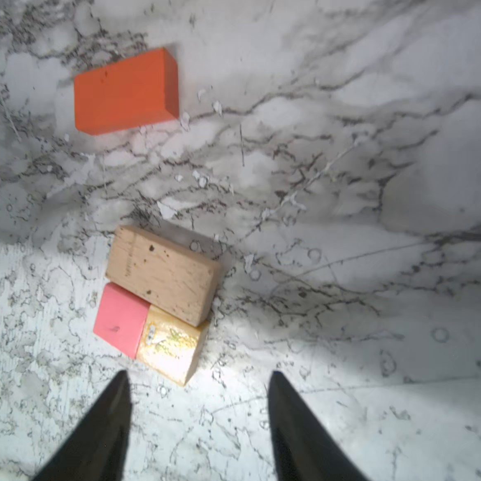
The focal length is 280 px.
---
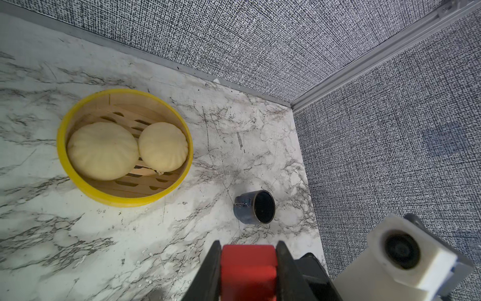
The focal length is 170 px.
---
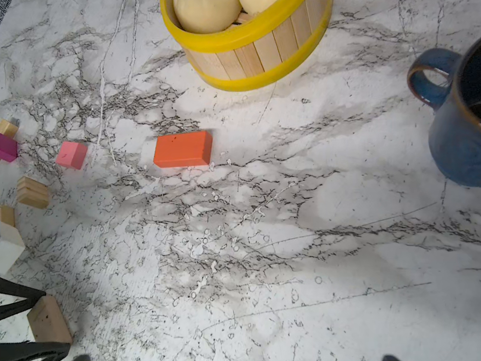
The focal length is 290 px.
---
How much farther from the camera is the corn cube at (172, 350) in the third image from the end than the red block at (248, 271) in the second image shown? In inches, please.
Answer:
2.4 inches
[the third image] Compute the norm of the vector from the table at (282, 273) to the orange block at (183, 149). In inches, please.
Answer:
Around 5.9 inches
